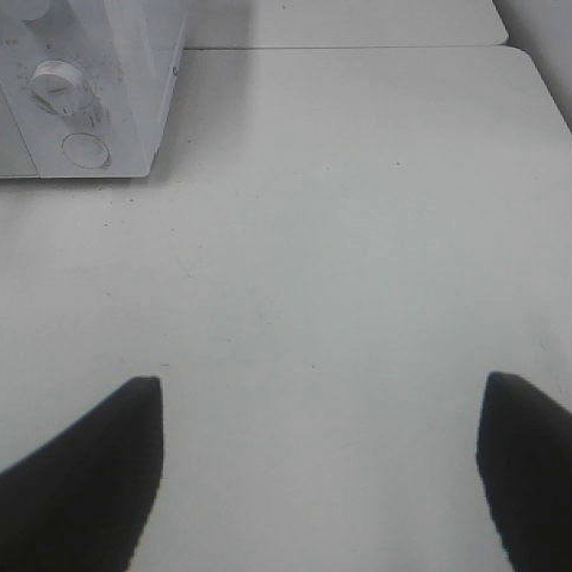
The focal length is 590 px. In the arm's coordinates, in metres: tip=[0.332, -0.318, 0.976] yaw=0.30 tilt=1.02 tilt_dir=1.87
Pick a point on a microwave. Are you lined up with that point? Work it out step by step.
Microwave: at (120, 72)
Spot straight below the gripper: below the image
Offset right in the image ≈ -0.143 m
Offset up in the image ≈ 0.334 m
Image right, in the arm's axes = (cos(yaw), sin(yaw)) = (cos(0.30), sin(0.30)) = (0.955, 0.296)
Image up, in the arm's axes = (-sin(yaw), cos(yaw)) = (-0.296, 0.955)
Move = offset right × image right + offset up × image up = -0.143 × (0.955, 0.296) + 0.334 × (-0.296, 0.955) = (-0.235, 0.277) m
Target = tip + move = (0.332, -0.318) + (-0.235, 0.277) = (0.097, -0.041) m
Distance to move = √((-0.235)² + 0.277²) = 0.363 m
Lined up (within 0.02 m)? 0.363 ≥ 0.02, so no
